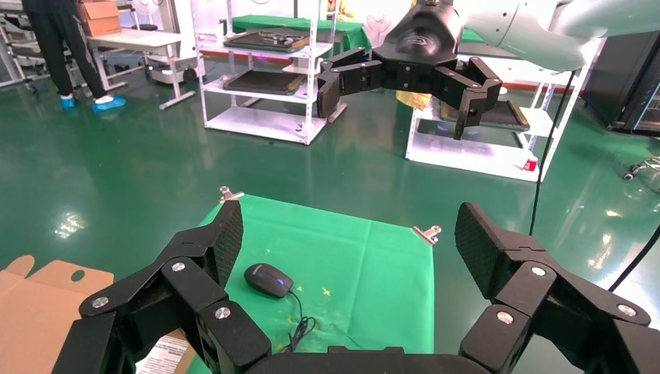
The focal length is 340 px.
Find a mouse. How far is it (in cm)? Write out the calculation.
Location: (267, 280)
Opposite edges: (247, 269), (289, 290)
Size in pixels = √((289 - 247)² + (290 - 269)²) = 47 px
Real size ≈ 9.4 cm
Distance from the camera = focal length × real size / size in pixels = 340 × 9.4 / 47 = 68.0 cm
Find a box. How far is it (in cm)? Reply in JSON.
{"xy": [95, 17], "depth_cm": 263.5}
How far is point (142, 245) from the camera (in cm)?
161.2
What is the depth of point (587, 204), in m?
1.969
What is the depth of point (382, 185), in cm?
212.8
